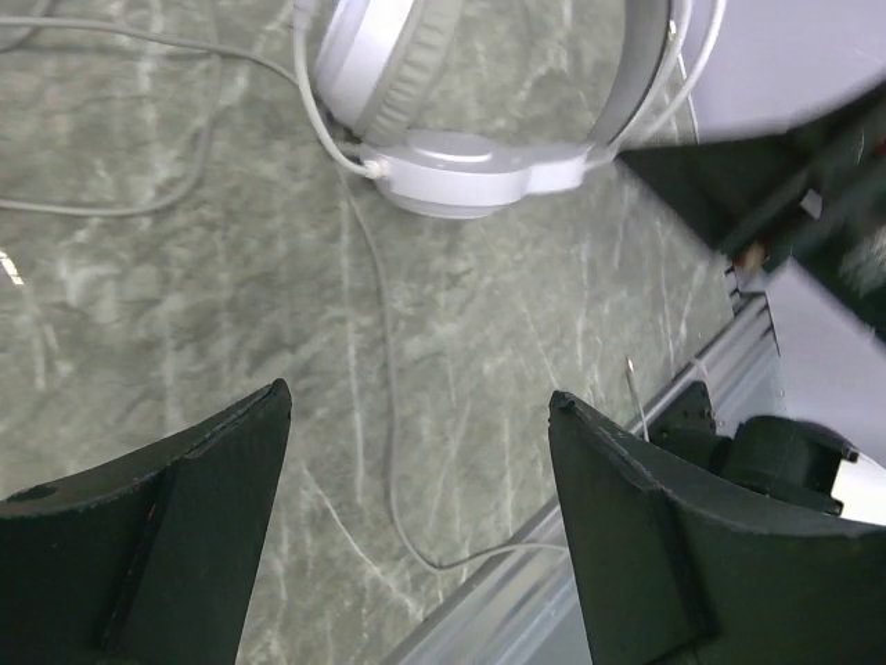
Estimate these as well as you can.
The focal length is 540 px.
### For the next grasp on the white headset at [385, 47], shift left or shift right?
Hmm, left.

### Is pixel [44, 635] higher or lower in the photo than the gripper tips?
Pixel [44, 635] is lower in the photo.

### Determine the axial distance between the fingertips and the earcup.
Approximately 18.9 cm.

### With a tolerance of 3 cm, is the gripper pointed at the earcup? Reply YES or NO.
YES

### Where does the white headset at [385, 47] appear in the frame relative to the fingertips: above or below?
In the frame, the white headset at [385, 47] is above the fingertips.

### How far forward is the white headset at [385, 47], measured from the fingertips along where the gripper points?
Still 18.6 cm.

